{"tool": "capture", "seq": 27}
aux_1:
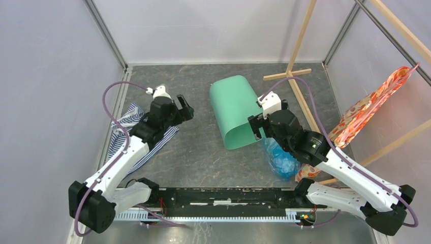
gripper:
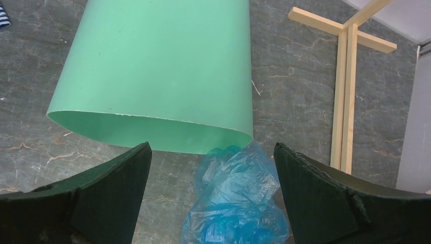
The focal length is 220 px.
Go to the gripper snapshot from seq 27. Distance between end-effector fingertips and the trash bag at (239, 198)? around 14.9 cm
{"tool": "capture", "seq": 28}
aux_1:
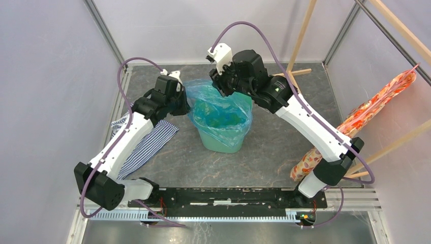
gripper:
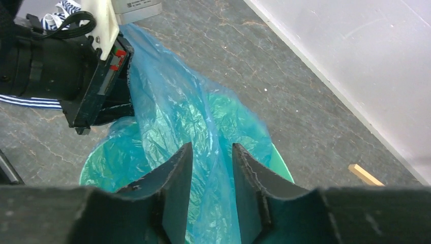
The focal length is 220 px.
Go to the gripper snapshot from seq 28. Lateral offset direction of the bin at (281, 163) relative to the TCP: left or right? right
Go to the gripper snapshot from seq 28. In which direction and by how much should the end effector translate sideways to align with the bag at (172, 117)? left: 3.6 cm
